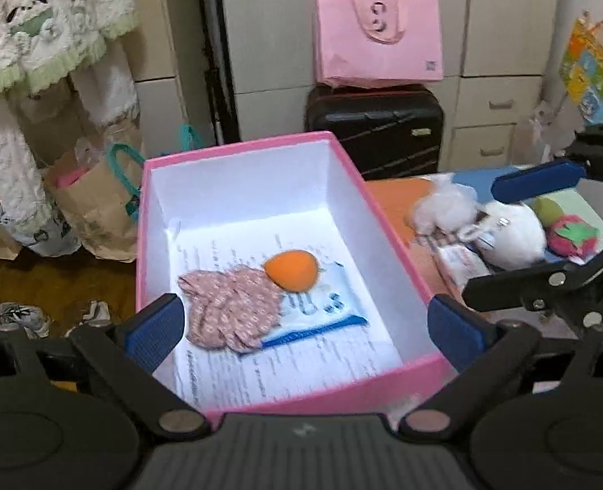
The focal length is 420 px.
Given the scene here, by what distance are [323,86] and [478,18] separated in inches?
20.17

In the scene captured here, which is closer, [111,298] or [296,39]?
[296,39]

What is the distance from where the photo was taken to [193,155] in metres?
0.426

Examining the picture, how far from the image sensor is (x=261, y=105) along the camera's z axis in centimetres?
114.6

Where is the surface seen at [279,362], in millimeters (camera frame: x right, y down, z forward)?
(-19, 106, 367)

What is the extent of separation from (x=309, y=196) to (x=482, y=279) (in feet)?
1.101

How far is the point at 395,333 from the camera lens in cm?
36.3

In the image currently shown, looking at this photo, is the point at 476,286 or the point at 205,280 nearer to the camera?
the point at 476,286

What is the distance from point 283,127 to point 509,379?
47.06 inches

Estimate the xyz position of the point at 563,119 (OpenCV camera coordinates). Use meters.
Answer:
(0.853, -0.385, 1.128)

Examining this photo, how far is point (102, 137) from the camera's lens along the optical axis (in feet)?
3.458

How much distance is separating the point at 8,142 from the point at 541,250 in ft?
3.081

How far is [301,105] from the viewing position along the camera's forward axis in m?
1.162

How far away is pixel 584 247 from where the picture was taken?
0.413 meters

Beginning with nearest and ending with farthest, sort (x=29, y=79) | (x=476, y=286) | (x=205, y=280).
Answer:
(x=476, y=286) < (x=205, y=280) < (x=29, y=79)

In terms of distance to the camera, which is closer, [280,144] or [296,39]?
[280,144]

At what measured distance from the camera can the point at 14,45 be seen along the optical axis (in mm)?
575

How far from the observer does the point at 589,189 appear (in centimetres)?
106.1

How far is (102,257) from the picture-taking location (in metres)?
1.112

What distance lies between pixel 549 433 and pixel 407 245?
42.5 cm

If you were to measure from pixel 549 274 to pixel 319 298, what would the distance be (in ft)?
0.868

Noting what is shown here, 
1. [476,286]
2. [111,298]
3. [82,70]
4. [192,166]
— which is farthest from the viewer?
[111,298]

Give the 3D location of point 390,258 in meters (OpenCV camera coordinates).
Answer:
(0.074, 0.012, 0.345)
